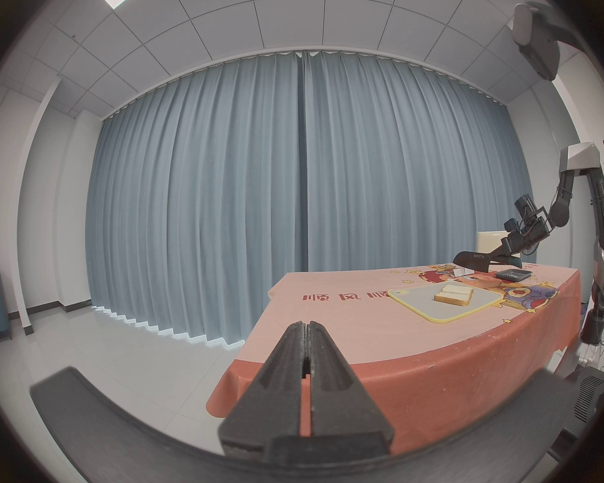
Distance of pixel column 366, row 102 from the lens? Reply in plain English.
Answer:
Around 47.1 inches.
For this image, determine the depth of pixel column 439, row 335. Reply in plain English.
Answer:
Approximately 7.7 inches.
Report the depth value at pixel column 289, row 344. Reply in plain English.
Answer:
Roughly 2.7 inches from the viewpoint.
